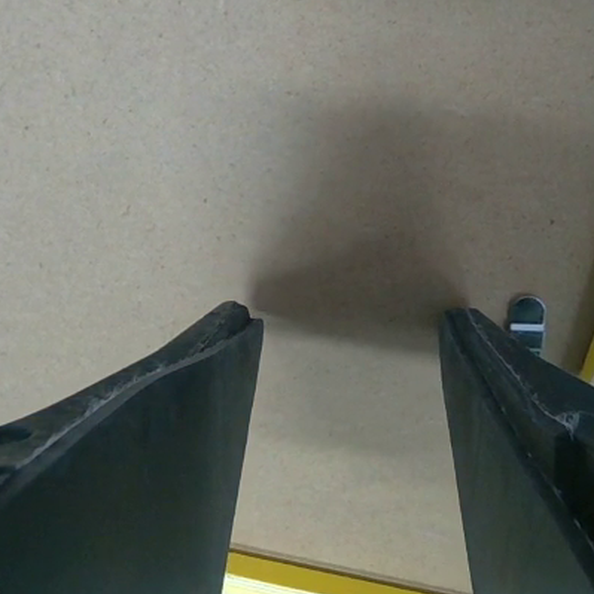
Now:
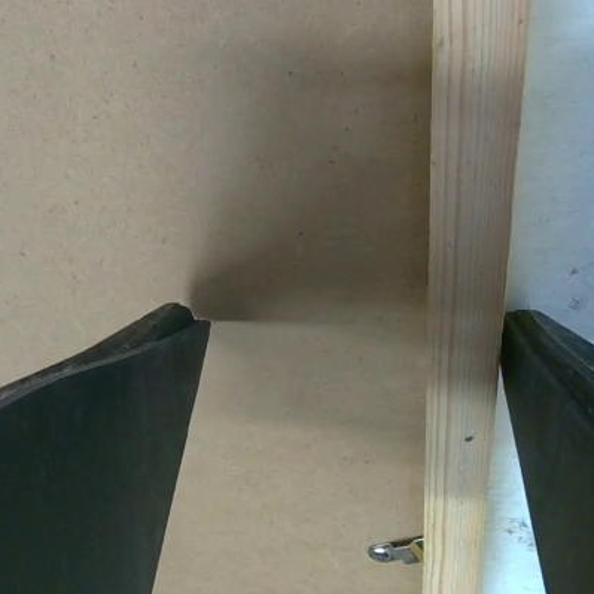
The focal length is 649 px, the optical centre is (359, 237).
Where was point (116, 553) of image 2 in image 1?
on the gripper
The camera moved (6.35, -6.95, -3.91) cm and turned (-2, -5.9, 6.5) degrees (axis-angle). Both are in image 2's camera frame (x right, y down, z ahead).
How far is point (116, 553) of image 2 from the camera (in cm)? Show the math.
Same point in image 1: it moves with the camera, so can't triangulate
Depth by eye ~ 10.0 cm
